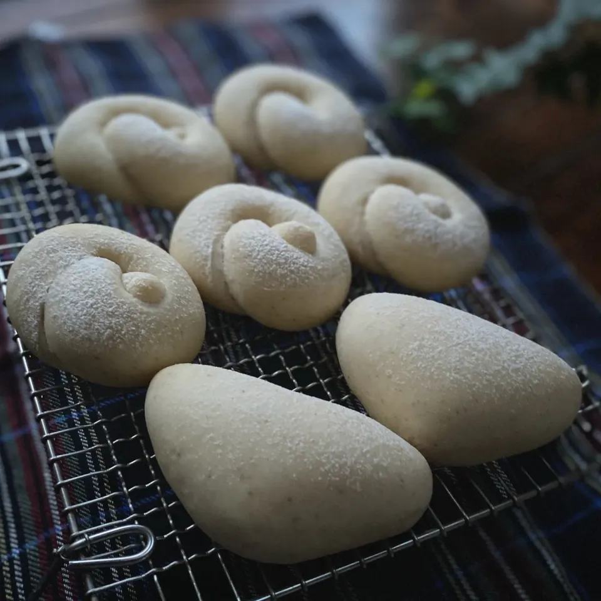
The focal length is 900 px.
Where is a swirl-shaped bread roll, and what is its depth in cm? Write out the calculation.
Location: (104, 304)
Edges: (10, 272), (201, 338)
Apparent size = sqrt((201 - 10)^2 + (338 - 272)^2) = 202 px
True size ≈ 8.4 cm
Depth = focal length * true size / apparent size = 900 * 8.4 / 202 = 37.4 cm
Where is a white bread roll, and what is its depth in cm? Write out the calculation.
Location: (280, 467)
Edges: (145, 414), (421, 514)
Apparent size = sqrt((421 - 145)^2 + (514 - 414)^2) = 294 px
True size ≈ 11.2 cm
Depth = focal length * true size / apparent size = 900 * 11.2 / 294 = 34.3 cm
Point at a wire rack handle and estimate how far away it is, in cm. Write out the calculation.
Location: (107, 559)
Edges: (60, 556), (154, 539)
Apparent size = sqrt((154 - 60)^2 + (556 - 539)^2) = 96 px
True size ≈ 3.5 cm
Depth = focal length * true size / apparent size = 900 * 3.5 / 96 = 32.8 cm
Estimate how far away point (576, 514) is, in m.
0.403
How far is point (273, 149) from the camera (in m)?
0.487
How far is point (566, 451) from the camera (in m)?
0.416
